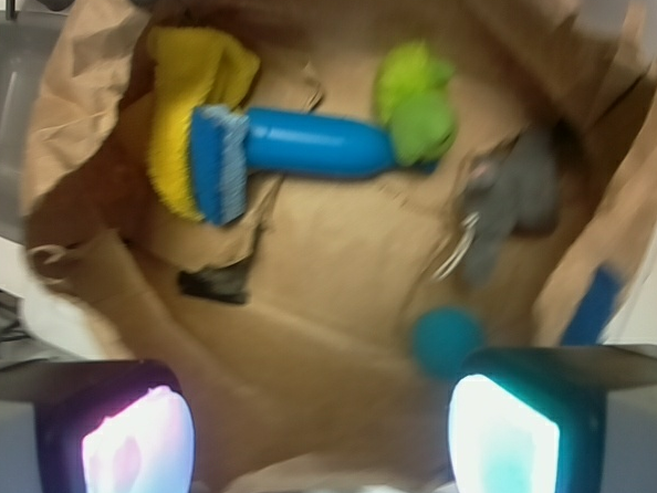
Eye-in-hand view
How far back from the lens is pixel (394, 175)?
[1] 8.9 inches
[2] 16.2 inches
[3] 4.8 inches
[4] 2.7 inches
1
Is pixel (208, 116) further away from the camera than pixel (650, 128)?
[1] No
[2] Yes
2
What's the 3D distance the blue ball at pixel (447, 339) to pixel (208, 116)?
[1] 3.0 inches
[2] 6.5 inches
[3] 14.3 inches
2
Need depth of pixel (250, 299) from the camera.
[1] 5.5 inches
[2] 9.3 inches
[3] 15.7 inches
2
